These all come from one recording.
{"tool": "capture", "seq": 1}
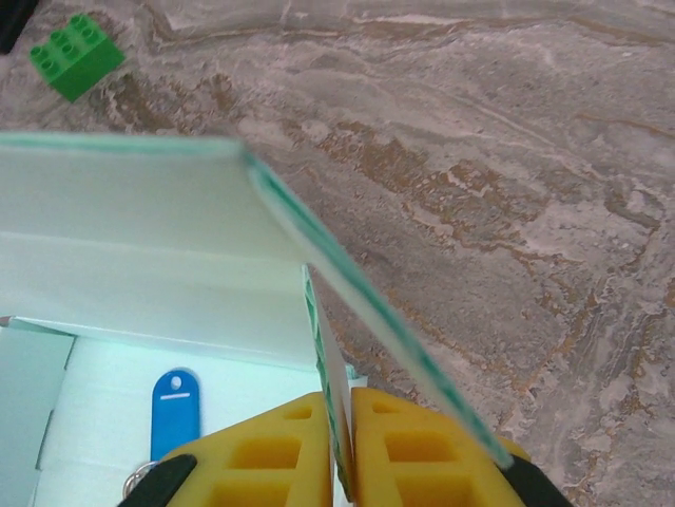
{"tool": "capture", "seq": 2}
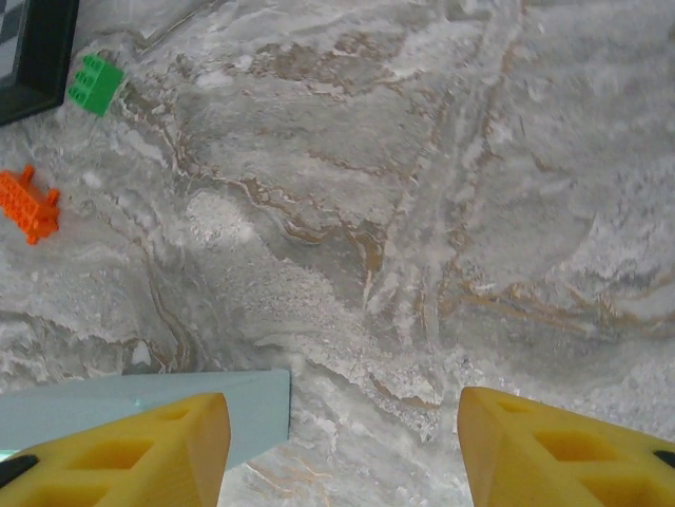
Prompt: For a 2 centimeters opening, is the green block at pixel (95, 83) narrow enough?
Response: no

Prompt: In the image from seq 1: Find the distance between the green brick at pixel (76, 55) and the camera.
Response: The distance between the camera and the green brick at pixel (76, 55) comes out to 25.9 centimeters.

